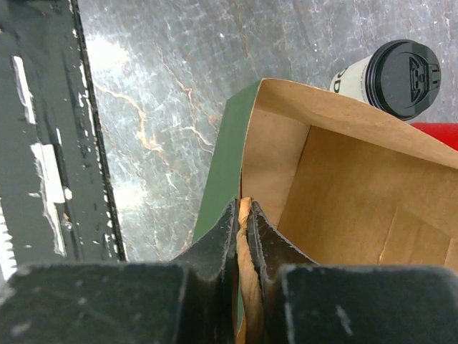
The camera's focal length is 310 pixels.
[request] How far do I need to slide sideways to line up with the paper bag at x=373, y=196?
A: right 3.9 inches
B: left 3.9 inches
[reply] A
[request] In which direction and by how much should the end effector translate sideways to align with the black lid at x=403, y=69?
A: right 6.7 inches
B: left 6.7 inches
[reply] A
[request] Range to the black lid at x=403, y=69?
A: 35.5 inches
B: 8.0 inches
C: 13.1 inches
D: 21.6 inches
[reply] C
